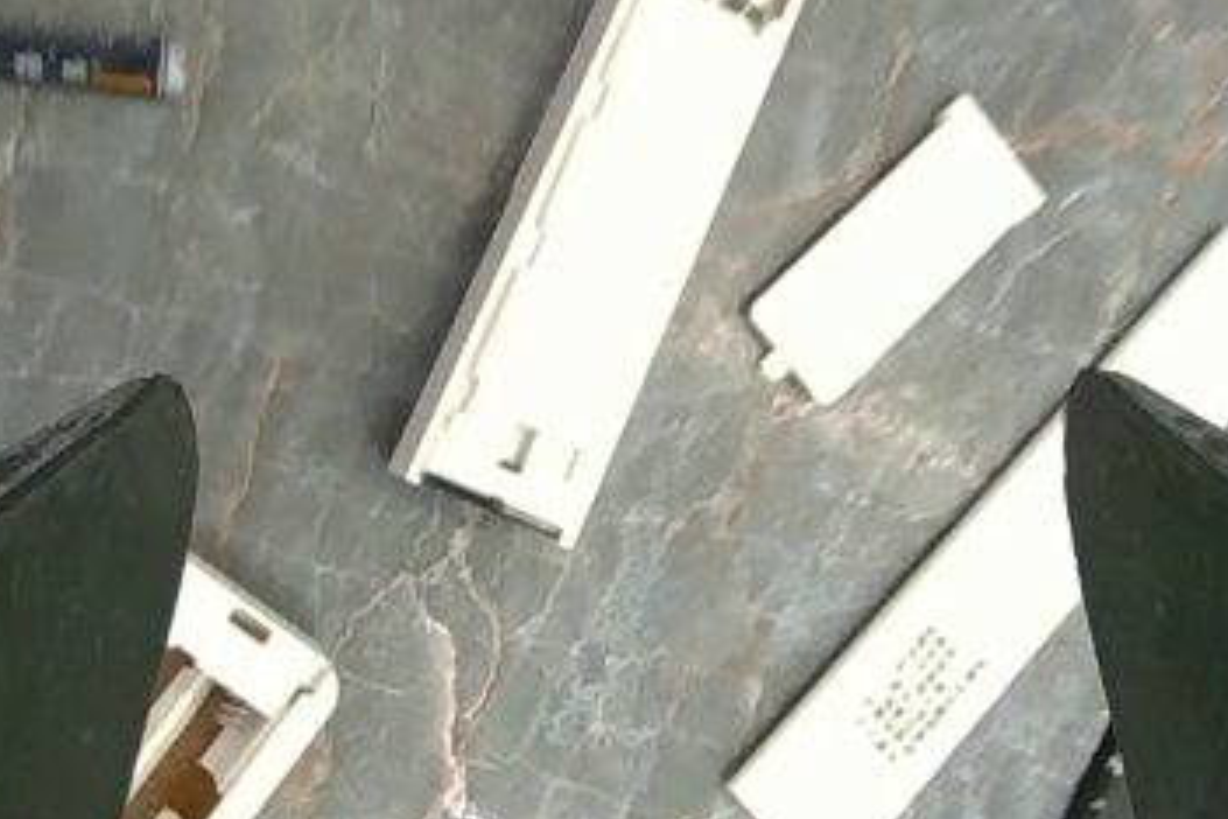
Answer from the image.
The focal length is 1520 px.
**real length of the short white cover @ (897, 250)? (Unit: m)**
About 0.064 meters.

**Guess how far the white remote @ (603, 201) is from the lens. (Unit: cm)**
About 24.2 centimeters.

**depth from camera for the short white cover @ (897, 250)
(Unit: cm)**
About 28.1 centimeters.

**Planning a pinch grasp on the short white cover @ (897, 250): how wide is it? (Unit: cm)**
About 2.4 centimeters.

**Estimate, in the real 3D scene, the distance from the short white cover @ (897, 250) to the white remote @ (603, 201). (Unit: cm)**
About 6.7 centimeters.

